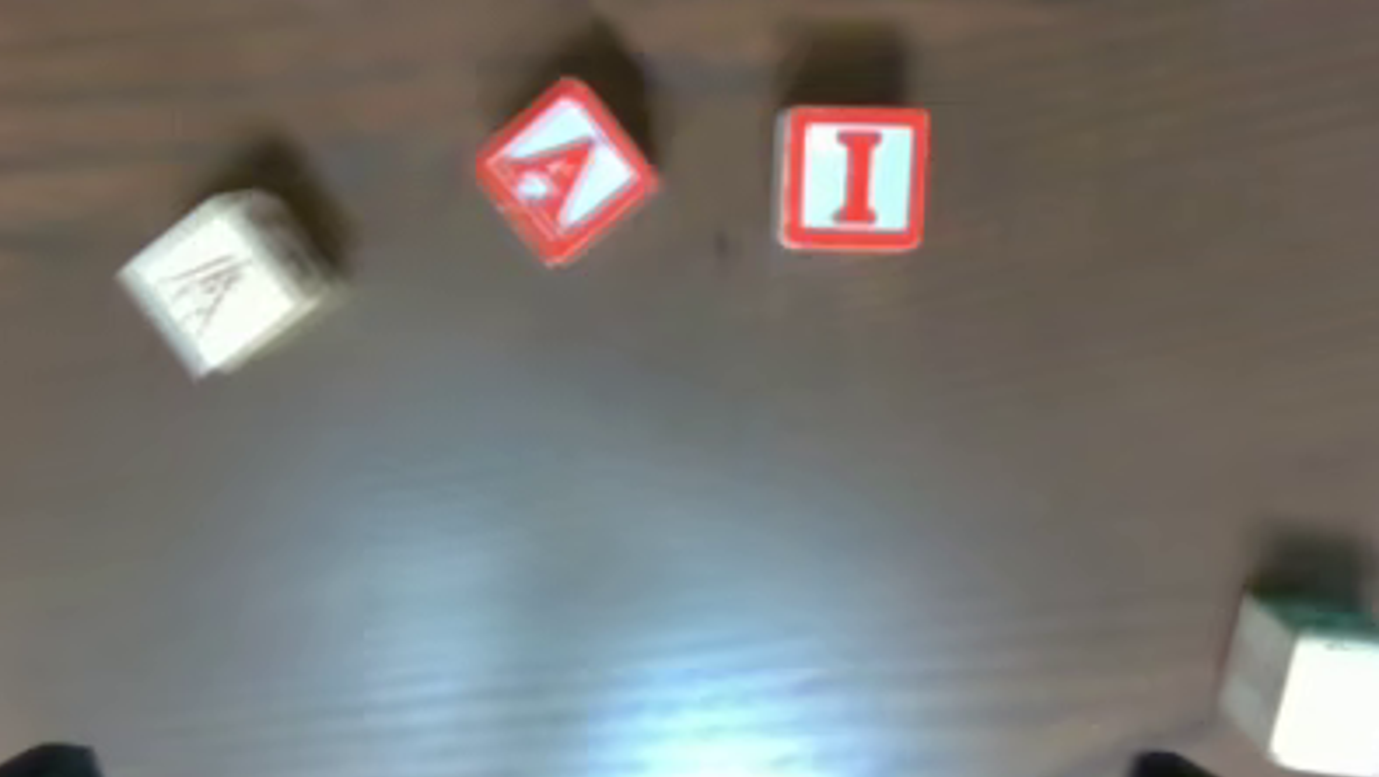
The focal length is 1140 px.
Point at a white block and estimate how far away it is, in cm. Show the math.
Pixel: (1331, 680)
Opposite edges: (1307, 772), (1347, 613)
Size in pixels = √((1347 − 1307)² + (772 − 613)²) = 164 px
Physical size ≈ 3.9 cm
Distance = focal length × physical size ÷ size in pixels = 1140 × 3.9 ÷ 164 = 27.1 cm
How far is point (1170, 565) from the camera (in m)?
0.286
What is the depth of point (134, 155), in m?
0.284
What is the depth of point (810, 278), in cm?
27.8
